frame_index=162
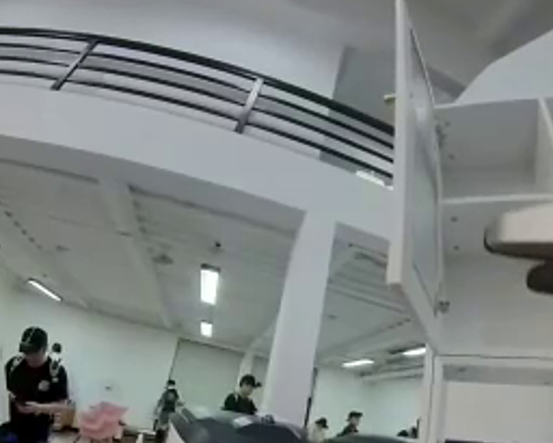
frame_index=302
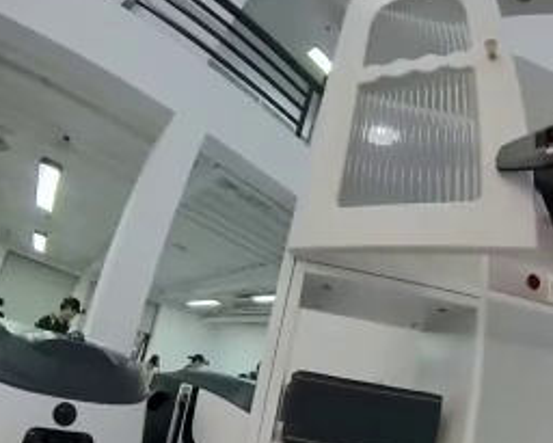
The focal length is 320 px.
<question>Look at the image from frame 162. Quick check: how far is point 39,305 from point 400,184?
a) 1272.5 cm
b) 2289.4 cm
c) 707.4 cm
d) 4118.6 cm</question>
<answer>c) 707.4 cm</answer>
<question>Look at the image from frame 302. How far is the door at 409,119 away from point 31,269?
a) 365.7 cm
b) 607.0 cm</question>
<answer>b) 607.0 cm</answer>
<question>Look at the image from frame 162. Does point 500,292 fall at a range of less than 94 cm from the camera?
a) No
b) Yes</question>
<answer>b) Yes</answer>
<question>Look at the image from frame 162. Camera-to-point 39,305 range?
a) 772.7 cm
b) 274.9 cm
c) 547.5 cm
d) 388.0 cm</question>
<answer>c) 547.5 cm</answer>
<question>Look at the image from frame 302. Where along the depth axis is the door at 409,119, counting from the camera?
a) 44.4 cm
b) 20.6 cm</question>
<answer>a) 44.4 cm</answer>
